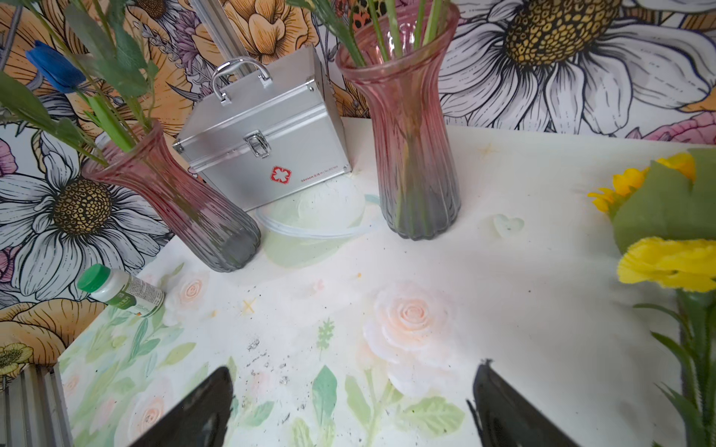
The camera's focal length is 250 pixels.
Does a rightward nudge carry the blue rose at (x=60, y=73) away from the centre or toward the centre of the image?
toward the centre

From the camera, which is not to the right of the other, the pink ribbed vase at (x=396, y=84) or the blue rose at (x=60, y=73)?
the blue rose

